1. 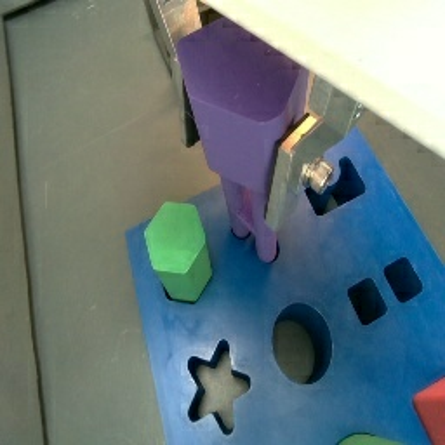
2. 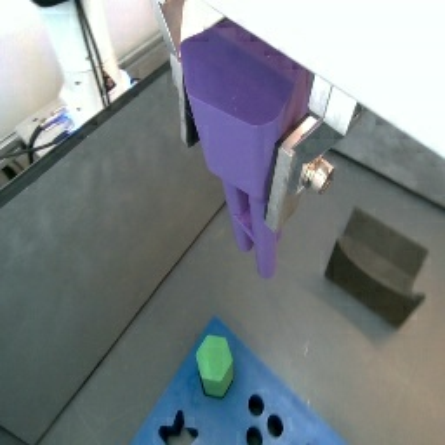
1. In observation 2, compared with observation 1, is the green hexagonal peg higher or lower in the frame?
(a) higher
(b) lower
b
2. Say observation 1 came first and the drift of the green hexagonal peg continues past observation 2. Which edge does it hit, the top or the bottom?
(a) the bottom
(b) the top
a
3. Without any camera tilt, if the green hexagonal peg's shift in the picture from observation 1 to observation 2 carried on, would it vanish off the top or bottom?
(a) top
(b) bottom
b
